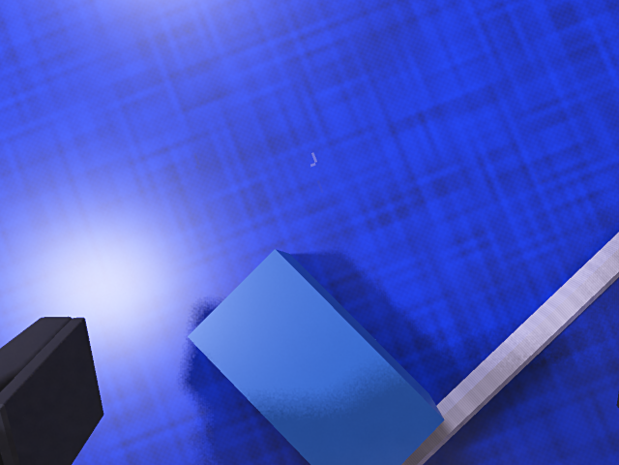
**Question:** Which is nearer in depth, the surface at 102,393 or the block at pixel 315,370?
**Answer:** block at pixel 315,370

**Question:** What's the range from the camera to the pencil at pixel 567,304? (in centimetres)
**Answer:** 12.9

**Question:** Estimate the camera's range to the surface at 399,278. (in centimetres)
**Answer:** 14.0

